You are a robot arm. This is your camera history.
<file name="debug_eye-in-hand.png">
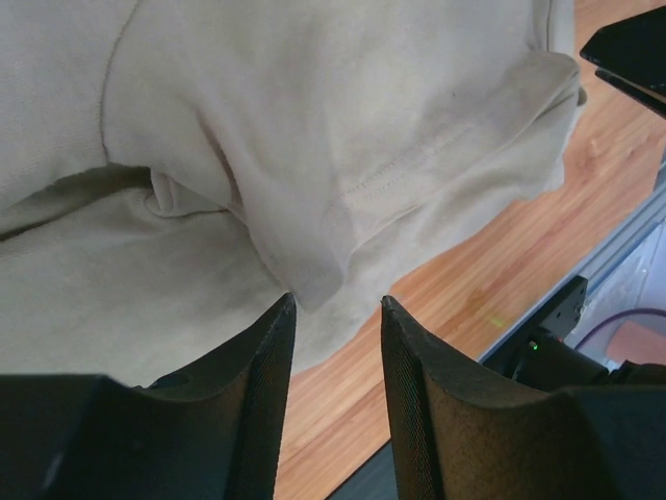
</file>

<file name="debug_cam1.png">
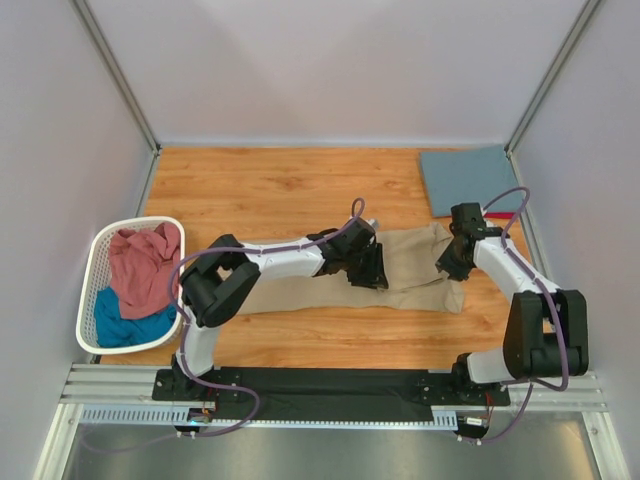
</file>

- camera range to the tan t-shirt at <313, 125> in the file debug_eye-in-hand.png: 0.147 m
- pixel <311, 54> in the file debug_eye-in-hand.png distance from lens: 0.137 m
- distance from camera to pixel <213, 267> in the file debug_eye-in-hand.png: 0.148 m
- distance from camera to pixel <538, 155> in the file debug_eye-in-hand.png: 0.208 m
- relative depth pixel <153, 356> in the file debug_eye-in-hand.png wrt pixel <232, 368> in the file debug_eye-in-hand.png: 0.068 m
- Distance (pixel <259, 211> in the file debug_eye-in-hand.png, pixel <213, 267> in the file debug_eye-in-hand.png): 0.031 m
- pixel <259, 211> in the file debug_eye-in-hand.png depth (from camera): 0.133 m
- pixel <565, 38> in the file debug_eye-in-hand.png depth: 0.226 m
